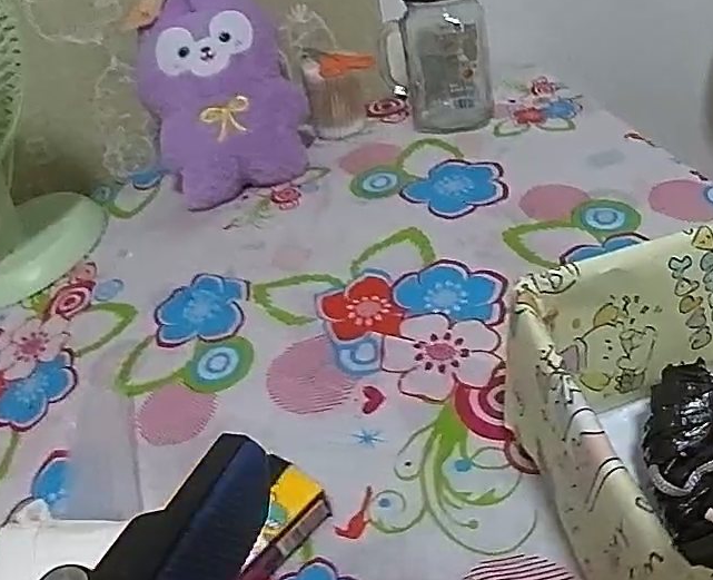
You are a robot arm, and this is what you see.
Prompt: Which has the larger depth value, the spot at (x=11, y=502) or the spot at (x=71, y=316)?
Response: the spot at (x=71, y=316)

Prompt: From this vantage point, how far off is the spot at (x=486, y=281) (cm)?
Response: 43.7 centimeters

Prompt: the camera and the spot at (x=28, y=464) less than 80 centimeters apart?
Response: yes

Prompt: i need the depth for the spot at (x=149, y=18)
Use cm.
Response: 59.3 centimeters

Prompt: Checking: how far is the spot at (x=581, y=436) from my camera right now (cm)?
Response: 20.3 centimeters

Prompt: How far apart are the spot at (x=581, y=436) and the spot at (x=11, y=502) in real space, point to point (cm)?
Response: 33.8 centimeters

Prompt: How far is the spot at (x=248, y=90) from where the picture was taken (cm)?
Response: 58.3 centimeters

